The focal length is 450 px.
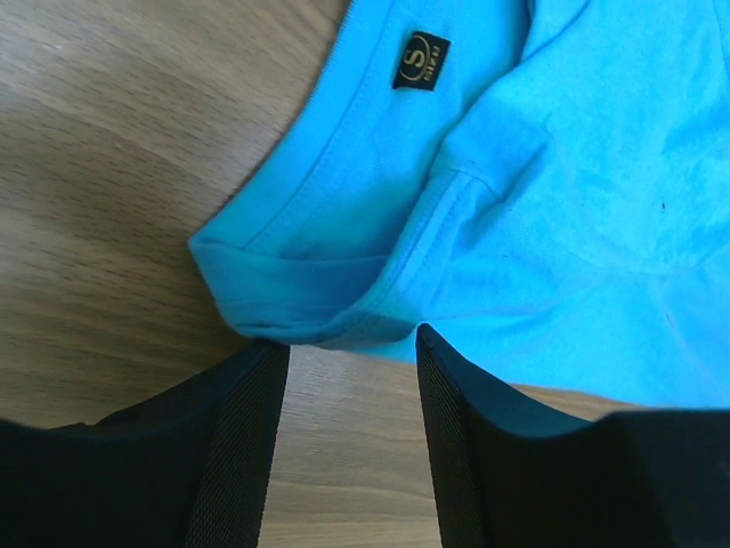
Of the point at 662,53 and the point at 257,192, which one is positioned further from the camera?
the point at 662,53

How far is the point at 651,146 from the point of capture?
21.4 cm

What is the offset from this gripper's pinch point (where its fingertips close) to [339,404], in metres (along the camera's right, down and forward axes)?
(-0.005, 0.030, 0.025)

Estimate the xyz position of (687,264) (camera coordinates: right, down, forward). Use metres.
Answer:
(0.185, -0.009, 0.256)

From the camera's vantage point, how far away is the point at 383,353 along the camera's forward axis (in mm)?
164

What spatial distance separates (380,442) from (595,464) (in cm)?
16.4

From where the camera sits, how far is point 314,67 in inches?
5.20

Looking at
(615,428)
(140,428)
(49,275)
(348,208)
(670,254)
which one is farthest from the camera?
(670,254)

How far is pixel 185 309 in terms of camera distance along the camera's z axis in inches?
5.26

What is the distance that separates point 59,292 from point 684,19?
0.27m

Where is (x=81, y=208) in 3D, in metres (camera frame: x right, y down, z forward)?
(-0.073, -0.018, 0.113)

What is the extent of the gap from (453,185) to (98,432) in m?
0.12

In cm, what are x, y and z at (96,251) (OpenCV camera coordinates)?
(-7.2, -0.7, 11.7)

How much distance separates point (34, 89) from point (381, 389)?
146 mm

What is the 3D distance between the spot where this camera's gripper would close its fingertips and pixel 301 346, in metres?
0.02

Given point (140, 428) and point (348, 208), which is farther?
point (348, 208)

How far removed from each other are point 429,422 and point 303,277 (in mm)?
59

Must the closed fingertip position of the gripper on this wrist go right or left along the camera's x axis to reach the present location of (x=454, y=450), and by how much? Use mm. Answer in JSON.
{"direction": "right", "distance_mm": 23}

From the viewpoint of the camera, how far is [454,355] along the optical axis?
0.371 ft

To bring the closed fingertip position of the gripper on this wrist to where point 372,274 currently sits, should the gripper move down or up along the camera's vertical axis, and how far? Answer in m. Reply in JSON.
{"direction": "up", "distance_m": 0.020}

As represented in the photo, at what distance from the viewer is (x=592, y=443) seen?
0.04 meters

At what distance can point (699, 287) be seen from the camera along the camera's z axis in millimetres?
287

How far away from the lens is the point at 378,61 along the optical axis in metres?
0.14

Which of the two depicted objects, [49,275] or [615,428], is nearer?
[615,428]

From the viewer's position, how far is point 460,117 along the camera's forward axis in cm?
15.8

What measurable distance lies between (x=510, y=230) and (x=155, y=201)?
11.5 centimetres

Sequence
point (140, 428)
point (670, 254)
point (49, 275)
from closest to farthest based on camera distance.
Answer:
1. point (140, 428)
2. point (49, 275)
3. point (670, 254)
